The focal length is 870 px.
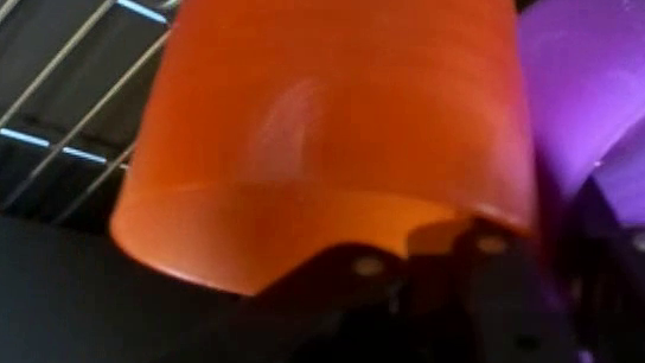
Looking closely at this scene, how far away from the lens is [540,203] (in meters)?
0.157

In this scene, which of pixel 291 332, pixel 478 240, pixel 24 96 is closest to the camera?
pixel 291 332

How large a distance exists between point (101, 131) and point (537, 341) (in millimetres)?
342

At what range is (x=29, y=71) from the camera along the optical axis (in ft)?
1.208

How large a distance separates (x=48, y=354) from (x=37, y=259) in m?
0.056

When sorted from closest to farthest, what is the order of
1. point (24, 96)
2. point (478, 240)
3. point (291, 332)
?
1. point (291, 332)
2. point (478, 240)
3. point (24, 96)

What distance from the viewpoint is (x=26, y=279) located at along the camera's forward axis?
388 millimetres

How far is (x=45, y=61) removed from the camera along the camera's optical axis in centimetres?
36.8

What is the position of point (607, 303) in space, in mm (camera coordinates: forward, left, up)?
(126, -41, -18)

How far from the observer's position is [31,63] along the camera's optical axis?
366 millimetres

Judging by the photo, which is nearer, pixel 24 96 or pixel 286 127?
pixel 286 127

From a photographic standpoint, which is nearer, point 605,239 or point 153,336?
point 605,239

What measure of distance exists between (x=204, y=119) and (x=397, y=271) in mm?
46

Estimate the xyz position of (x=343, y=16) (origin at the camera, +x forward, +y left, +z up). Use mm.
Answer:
(149, -4, 29)

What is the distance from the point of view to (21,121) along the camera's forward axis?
1.270ft

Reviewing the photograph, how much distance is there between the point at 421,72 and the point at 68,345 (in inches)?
10.88

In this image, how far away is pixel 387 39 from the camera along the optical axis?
14.7 cm

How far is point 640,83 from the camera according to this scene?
0.506 ft

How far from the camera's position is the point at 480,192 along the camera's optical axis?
0.139 metres

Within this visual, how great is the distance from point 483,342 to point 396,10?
7.1 cm

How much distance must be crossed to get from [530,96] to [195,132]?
68 millimetres

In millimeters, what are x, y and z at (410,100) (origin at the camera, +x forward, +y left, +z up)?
(142, -15, 13)

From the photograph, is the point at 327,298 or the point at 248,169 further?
the point at 248,169
